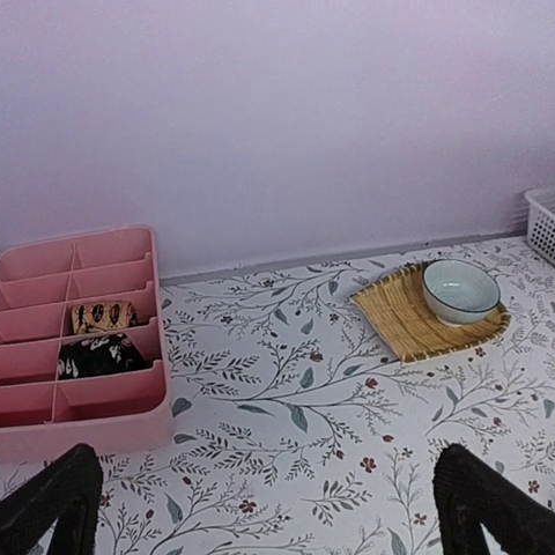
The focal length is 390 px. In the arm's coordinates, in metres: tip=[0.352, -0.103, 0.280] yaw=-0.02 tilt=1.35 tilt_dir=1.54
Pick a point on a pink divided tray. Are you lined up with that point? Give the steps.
Pink divided tray: at (8, 404)
Where the gripper would land if lowered straight down: below the image
Offset right in the image ≈ -0.264 m
Offset up in the image ≈ 0.138 m
Image right, in the arm's axes = (cos(yaw), sin(yaw)) = (cos(-0.02), sin(-0.02)) = (1.000, -0.020)
Image up, in the arm's axes = (-sin(yaw), cos(yaw)) = (0.020, 1.000)
Move = offset right × image right + offset up × image up = -0.264 × (1.000, -0.020) + 0.138 × (0.020, 1.000) = (-0.261, 0.143) m
Goal = tip + move = (0.352, -0.103) + (-0.261, 0.143) = (0.091, 0.040) m
Length of the move = √((-0.261)² + 0.143²) = 0.298 m
Lined up (within 0.02 m)? 0.298 ≥ 0.02, so no
